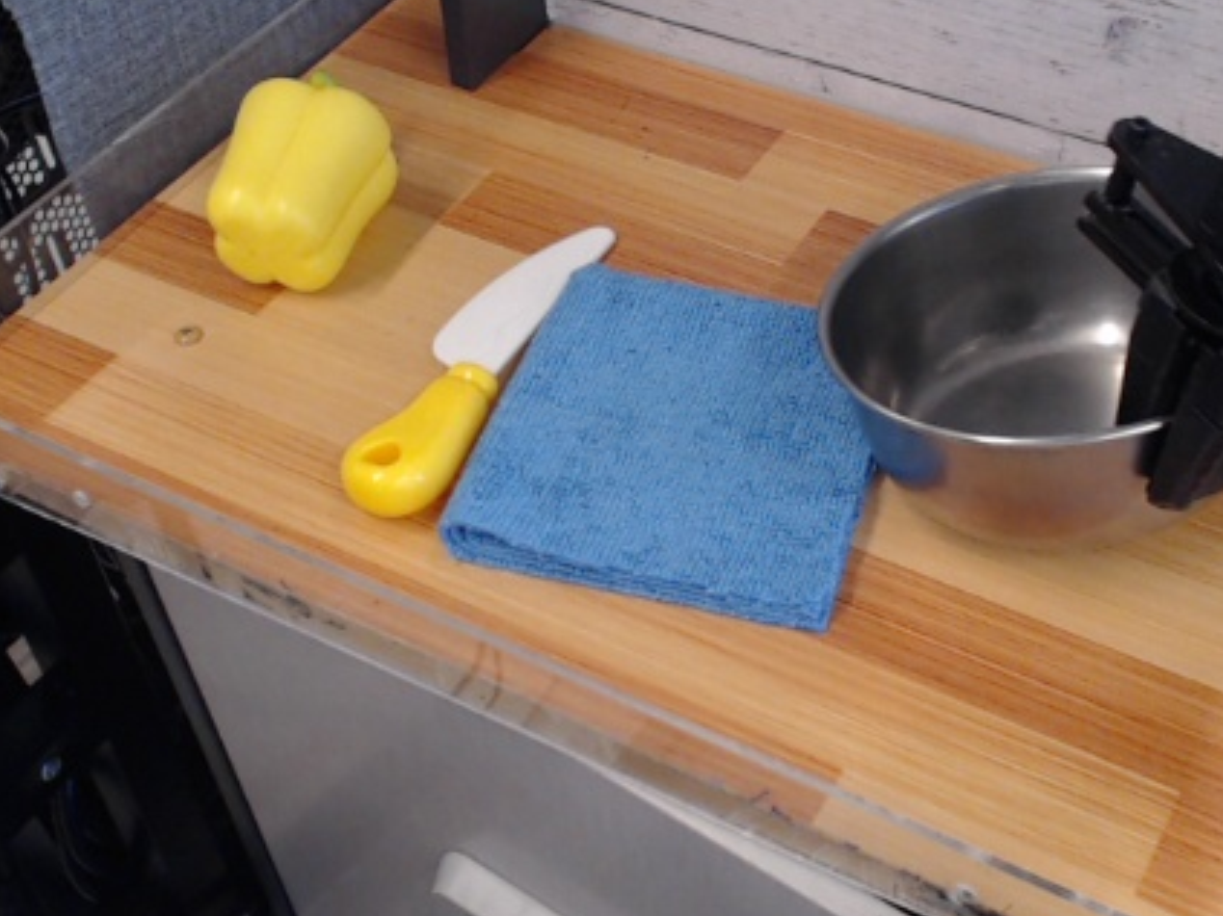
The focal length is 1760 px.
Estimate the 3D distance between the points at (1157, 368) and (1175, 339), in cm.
0.9
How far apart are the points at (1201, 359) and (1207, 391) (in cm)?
1.9
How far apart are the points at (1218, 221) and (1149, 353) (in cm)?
3.8
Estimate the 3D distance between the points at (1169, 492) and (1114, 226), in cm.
6.2
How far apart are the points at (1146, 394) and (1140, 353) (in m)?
0.009
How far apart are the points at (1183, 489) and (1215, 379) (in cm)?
3.1
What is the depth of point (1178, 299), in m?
0.377
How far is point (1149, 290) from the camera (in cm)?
38.2
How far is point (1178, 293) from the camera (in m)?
0.377
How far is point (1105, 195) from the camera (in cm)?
40.4
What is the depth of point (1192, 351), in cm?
38.6
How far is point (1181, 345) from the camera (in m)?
0.382
